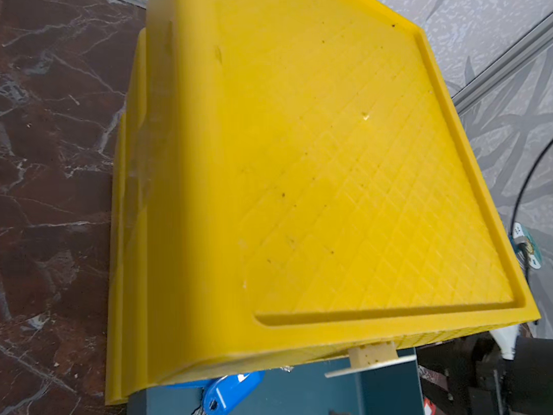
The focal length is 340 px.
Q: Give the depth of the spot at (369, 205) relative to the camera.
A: Roughly 146 mm from the viewpoint.
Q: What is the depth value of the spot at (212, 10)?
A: Looks like 142 mm.
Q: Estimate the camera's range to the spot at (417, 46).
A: 252 mm from the camera.
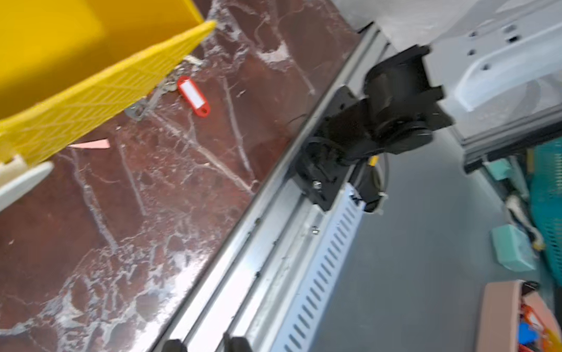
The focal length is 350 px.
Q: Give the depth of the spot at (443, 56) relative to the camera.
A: Roughly 385 mm from the viewpoint.
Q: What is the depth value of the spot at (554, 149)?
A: Looks like 879 mm.
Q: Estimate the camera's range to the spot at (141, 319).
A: 277 mm from the camera.
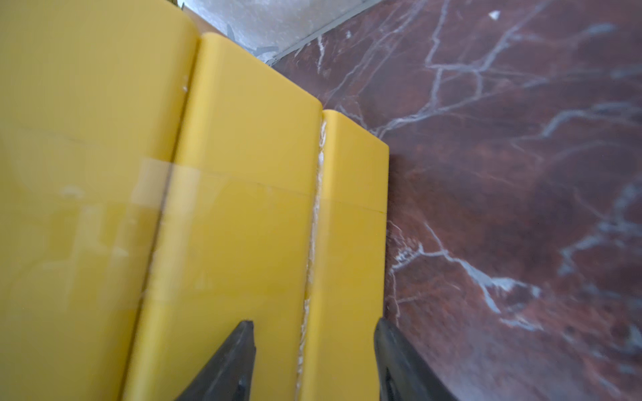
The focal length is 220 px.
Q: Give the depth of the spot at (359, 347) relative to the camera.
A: Roughly 140 mm from the viewpoint.
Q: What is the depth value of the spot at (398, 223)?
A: Looks like 176 mm.
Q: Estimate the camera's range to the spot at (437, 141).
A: 164 mm from the camera.
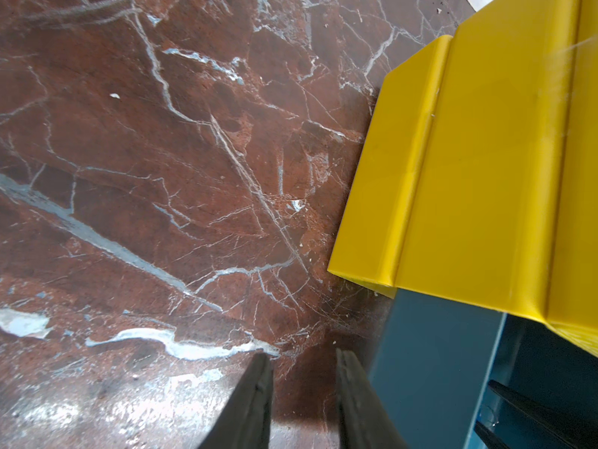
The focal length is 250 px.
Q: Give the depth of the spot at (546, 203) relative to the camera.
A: Roughly 108 mm from the viewpoint.
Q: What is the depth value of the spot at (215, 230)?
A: Looks like 186 mm.
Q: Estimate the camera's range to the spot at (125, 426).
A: 157 mm from the camera.
